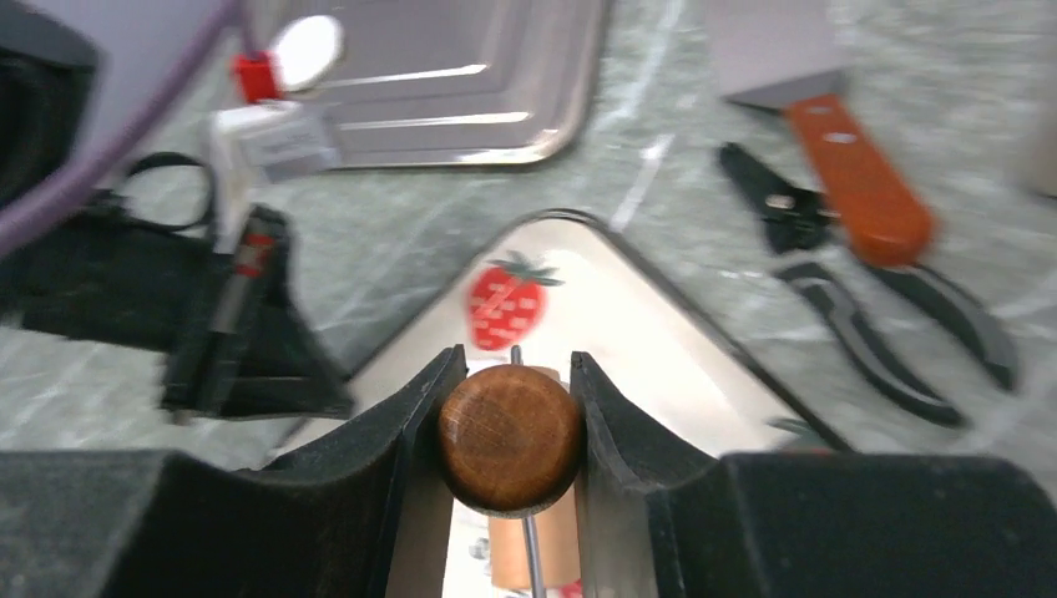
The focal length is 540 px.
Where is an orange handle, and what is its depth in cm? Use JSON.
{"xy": [886, 218], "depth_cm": 18.0}
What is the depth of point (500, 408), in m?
0.10
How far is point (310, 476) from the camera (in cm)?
6.4
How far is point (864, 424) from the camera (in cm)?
24.2
